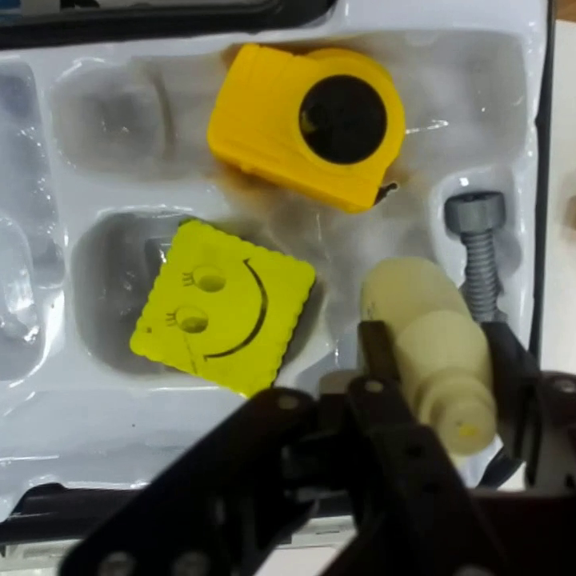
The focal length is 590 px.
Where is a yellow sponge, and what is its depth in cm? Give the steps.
Location: (230, 293)
Edge pixels: (155, 282), (291, 336)
Size in pixels = sqrt((291 - 155)^2 + (336 - 282)^2) = 146 px
Real size: about 4.9 cm
Distance from the camera = focal length * real size / size in pixels = 590 * 4.9 / 146 = 19.8 cm
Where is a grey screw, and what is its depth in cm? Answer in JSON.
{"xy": [475, 210], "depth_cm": 19.9}
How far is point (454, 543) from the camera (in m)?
0.075
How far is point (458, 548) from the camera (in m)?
0.074
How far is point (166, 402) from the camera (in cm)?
22.9
